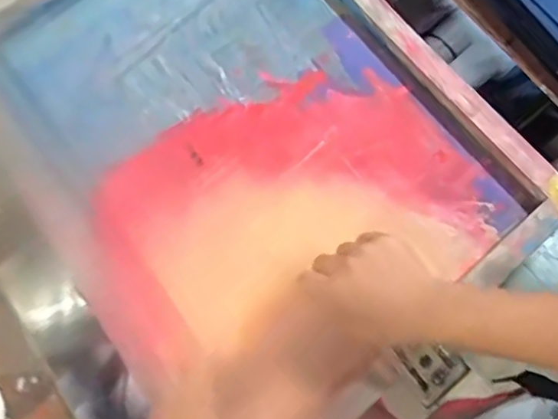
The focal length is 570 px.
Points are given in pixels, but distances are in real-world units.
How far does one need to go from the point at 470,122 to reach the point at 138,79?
1.350 feet

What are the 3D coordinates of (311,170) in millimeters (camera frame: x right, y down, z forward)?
(41, -47, 666)

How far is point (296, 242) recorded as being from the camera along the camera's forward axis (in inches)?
25.44

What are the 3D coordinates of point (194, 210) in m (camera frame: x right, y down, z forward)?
(-0.087, -0.004, 0.685)

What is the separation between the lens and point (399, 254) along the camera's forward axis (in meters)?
0.482

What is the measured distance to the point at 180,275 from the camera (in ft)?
2.170

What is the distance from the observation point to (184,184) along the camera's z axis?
0.697m

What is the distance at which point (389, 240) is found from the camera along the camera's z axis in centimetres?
49.2

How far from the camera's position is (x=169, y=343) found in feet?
2.077

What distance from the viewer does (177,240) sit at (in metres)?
0.675

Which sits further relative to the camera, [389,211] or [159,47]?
[159,47]

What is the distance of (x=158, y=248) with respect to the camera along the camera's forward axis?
0.675 meters

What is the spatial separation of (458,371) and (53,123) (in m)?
0.544

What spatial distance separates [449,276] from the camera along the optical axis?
1.974ft

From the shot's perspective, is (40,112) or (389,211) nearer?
(389,211)

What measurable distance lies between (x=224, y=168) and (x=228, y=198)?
37 millimetres

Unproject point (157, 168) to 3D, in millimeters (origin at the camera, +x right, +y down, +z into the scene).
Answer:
(-132, -53, 707)

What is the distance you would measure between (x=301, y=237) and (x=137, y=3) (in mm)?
375

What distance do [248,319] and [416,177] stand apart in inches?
9.05

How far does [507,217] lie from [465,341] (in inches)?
7.76
